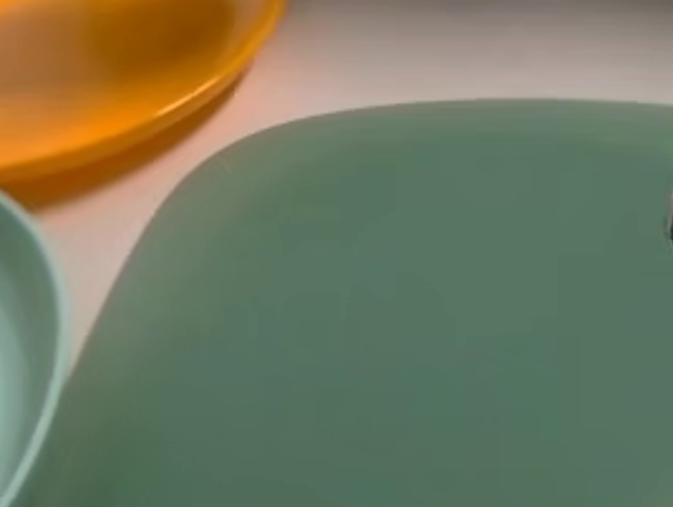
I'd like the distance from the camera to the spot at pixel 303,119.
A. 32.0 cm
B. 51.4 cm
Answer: A.
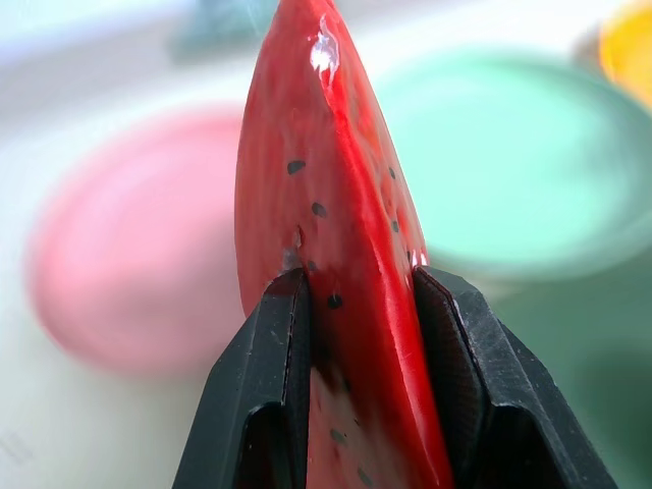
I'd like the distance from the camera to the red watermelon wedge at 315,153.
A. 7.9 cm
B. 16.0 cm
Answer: A.
